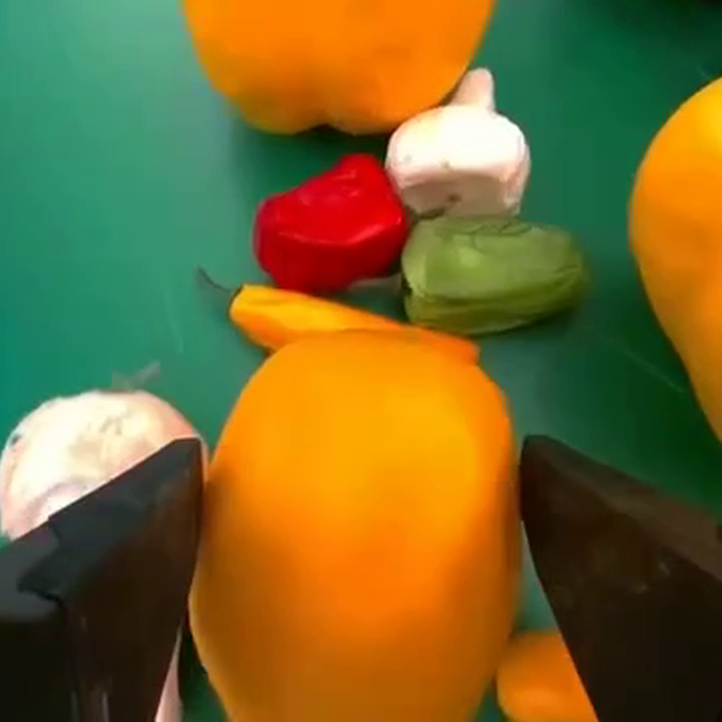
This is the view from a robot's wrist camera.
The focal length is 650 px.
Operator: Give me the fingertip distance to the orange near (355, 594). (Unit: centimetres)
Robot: 2.4 centimetres
